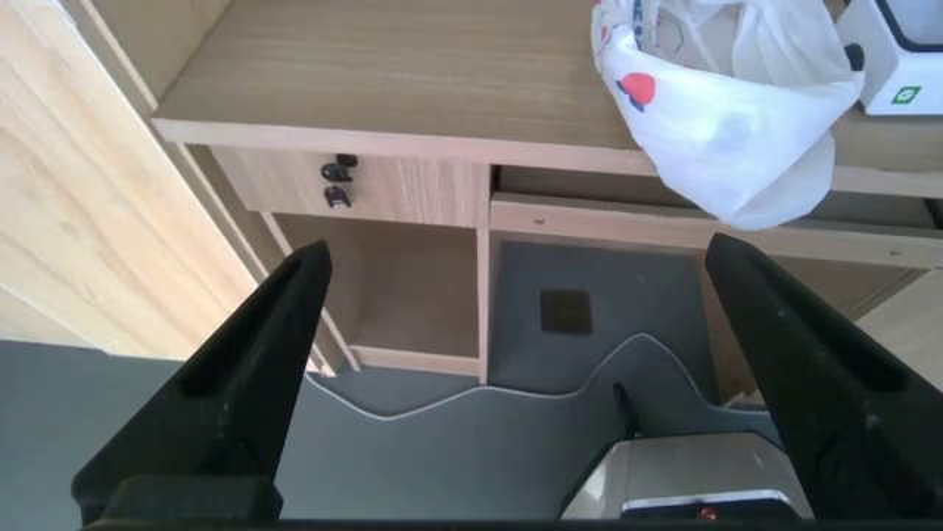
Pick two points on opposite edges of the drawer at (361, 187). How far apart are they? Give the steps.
Real size ≈ 28.8 cm
Edges: (228, 179), (487, 195)
Apparent size = √((487 - 228)² + (195 - 179)²) = 259 px
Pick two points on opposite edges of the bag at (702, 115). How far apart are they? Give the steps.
Real size ≈ 17.8 cm
Edges: (622, 115), (840, 115)
Apparent size = 840 - 622 = 218 px
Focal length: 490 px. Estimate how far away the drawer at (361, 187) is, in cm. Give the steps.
Distance = focal length · real size / apparent size = 490 · 28.8 / 259 = 54.5 cm
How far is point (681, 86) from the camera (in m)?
0.34
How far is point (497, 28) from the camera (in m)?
0.53
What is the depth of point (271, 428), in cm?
9.8
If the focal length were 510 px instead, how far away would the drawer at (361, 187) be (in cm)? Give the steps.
Distance = focal length · real size / apparent size = 510 · 28.8 / 259 = 56.7 cm
